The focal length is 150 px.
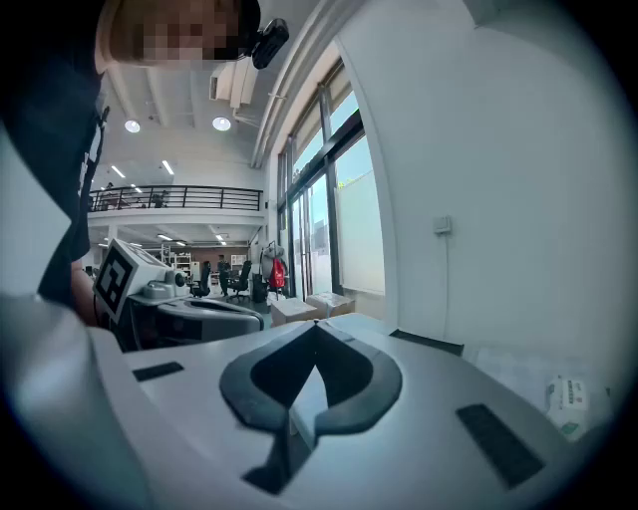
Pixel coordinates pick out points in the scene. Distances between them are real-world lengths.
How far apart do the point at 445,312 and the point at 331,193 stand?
175.9cm

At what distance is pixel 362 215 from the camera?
1.545m

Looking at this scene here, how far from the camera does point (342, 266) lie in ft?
6.084

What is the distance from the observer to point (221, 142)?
12.578 ft

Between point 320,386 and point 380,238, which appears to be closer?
point 320,386

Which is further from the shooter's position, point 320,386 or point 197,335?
point 320,386

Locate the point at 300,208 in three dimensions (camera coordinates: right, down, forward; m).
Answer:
(-0.351, -0.795, 2.779)

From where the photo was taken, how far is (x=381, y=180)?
3.045 feet

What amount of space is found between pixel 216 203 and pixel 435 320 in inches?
207.57

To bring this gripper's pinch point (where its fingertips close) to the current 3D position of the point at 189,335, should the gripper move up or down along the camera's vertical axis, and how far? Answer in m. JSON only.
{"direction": "down", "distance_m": 0.026}

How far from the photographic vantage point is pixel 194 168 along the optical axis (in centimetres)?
353.4

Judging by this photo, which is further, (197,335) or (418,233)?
(418,233)

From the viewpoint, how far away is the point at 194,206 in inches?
141.53

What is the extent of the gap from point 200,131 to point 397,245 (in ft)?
21.019

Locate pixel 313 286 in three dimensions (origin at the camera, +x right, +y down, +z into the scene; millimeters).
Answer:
(-91, 588, 2418)

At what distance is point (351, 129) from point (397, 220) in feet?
4.436

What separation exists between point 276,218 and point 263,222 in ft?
2.734

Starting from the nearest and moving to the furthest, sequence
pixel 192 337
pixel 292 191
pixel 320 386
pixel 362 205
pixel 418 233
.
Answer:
pixel 192 337
pixel 320 386
pixel 418 233
pixel 362 205
pixel 292 191

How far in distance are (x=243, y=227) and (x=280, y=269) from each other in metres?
2.595

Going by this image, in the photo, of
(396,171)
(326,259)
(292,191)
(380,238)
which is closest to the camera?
(396,171)

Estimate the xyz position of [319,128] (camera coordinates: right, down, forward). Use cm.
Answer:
(0.8, -232.3, 241.1)

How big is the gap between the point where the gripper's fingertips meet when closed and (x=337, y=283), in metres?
1.801

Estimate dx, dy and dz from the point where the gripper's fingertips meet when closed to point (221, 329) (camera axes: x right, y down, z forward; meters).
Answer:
(-0.085, 0.021, 0.012)

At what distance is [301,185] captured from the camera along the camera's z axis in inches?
105.70

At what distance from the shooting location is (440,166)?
0.603 m

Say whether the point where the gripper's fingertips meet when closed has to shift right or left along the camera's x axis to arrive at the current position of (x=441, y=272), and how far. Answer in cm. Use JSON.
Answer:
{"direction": "right", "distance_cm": 62.7}

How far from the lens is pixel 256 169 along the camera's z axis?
457.5 cm
